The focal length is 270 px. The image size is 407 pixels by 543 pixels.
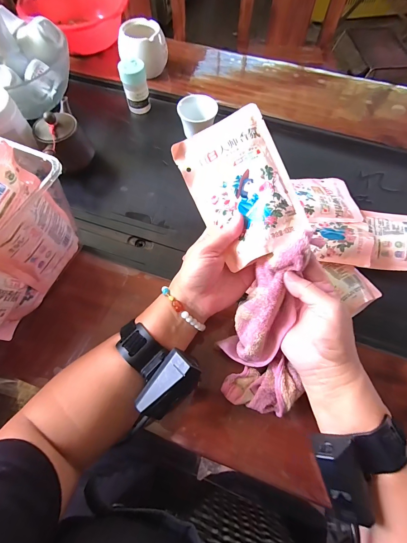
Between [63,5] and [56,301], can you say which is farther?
[63,5]

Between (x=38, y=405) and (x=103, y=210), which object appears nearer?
(x=38, y=405)

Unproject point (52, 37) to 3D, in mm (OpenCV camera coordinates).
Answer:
(-272, -420, 481)

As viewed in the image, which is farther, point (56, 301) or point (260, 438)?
point (56, 301)

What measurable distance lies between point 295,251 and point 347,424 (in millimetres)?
168

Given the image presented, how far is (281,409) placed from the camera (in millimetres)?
299

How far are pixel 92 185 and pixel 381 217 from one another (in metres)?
0.50

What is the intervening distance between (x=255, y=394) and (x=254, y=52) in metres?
1.50

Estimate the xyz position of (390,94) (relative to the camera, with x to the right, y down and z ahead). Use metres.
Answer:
(0.402, -0.381, 0.576)

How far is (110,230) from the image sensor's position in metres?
0.44

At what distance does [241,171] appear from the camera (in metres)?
0.29

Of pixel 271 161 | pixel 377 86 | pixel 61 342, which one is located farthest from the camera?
pixel 377 86

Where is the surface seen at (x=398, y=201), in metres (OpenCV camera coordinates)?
(0.340, -0.122, 0.467)

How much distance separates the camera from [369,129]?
0.55 metres

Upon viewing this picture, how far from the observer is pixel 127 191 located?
48.0cm

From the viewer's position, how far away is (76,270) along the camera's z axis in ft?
1.40

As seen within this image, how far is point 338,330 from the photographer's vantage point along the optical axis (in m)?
0.25

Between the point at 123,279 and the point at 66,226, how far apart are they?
0.635 feet

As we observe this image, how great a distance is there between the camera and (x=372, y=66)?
1440 mm

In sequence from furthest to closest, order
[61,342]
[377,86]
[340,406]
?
[377,86]
[61,342]
[340,406]

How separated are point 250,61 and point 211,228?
0.53 m

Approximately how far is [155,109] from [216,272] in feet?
1.55

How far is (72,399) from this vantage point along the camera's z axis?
0.26 metres
